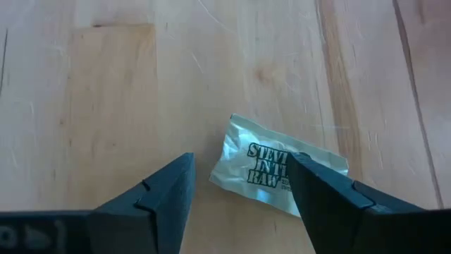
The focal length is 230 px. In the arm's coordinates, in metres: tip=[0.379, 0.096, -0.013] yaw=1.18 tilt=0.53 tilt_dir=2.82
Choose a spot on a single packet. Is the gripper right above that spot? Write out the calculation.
Single packet: pixel (278, 171)
Going straight down, the gripper lands at: (246, 165)
Error right in the picture ≈ 0.014 m
Error up in the picture ≈ -0.003 m
Picture right, in the arm's axes = (cos(yaw), sin(yaw)) = (cos(1.18), sin(1.18)) = (0.381, 0.925)
Picture up, in the arm's axes = (-sin(yaw), cos(yaw)) = (-0.925, 0.381)
Move = error right × picture right + error up × picture up = 0.014 × (0.381, 0.925) + (-0.003) × (-0.925, 0.381) = (0.008, 0.012) m
Target = tip + move = (0.379, 0.096) + (0.008, 0.012) = (0.387, 0.108) m
Length of the move = √(0.008² + 0.012²) = 0.014 m
Lined up (within 0.02 m)? 0.014 < 0.02, so yes
